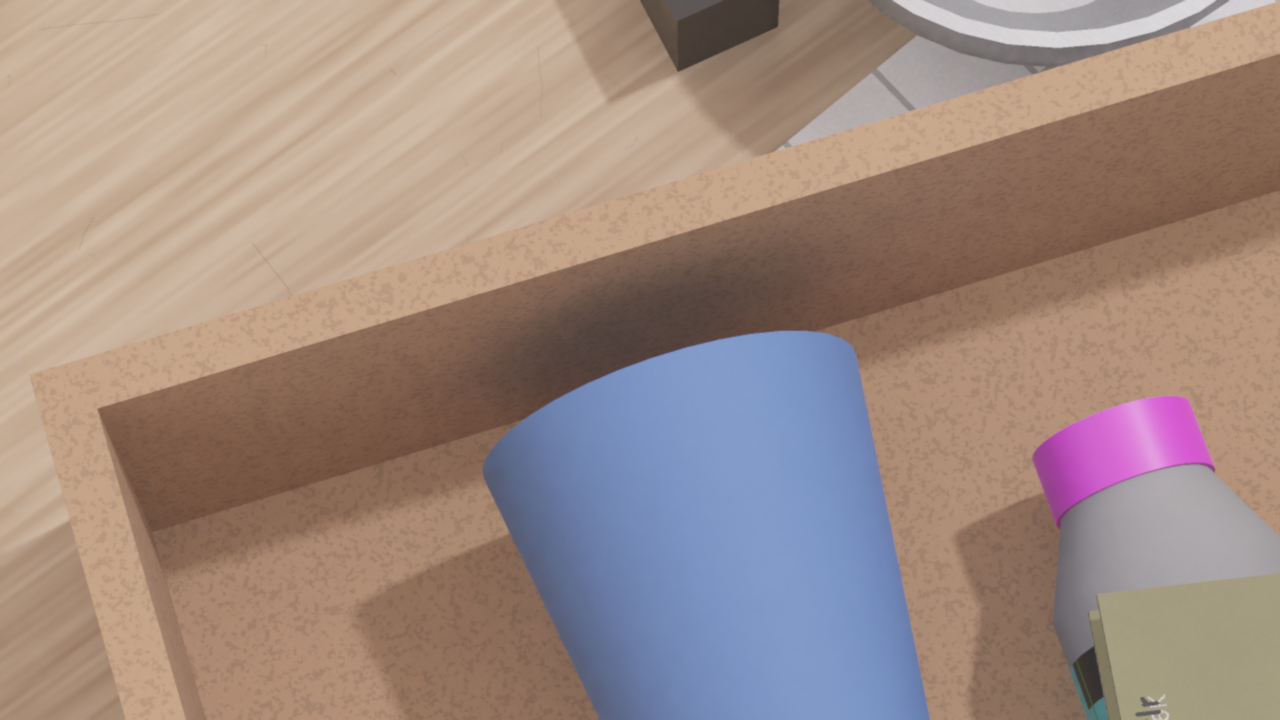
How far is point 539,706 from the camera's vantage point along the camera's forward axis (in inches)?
28.43

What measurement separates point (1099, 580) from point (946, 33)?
0.106 meters

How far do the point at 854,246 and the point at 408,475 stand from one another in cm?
9.5

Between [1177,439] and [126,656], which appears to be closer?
[126,656]

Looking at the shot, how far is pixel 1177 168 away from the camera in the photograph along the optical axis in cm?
72.3

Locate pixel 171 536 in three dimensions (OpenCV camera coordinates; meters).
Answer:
(-0.086, 0.033, 0.734)

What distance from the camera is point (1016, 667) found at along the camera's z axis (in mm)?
723

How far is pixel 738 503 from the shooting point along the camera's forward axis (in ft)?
2.185

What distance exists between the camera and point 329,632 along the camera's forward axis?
727 mm

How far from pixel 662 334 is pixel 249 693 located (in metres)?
0.099

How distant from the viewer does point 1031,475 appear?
2.413ft

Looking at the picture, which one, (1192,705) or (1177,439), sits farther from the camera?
(1177,439)

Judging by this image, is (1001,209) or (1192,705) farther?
(1001,209)

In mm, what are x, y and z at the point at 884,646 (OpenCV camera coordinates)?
(41, 48, 671)

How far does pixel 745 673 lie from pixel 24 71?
0.205m

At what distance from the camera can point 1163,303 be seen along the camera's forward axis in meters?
0.746

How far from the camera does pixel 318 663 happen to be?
2.380ft

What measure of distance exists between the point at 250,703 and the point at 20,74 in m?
0.136

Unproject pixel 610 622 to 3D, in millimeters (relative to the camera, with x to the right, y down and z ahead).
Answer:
(-5, 44, 672)

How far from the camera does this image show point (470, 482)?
73.6cm
